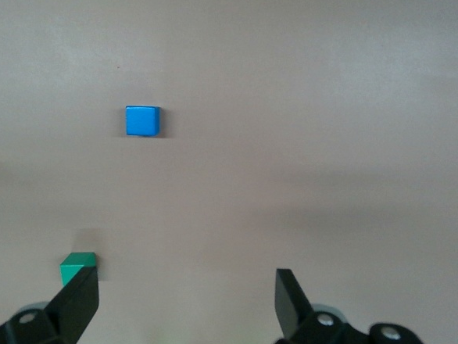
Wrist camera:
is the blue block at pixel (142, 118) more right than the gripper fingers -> No
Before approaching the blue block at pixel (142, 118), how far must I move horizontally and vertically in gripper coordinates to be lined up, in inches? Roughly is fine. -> Left by 4 in and up by 4 in
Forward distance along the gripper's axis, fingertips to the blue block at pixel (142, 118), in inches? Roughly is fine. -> 14 in
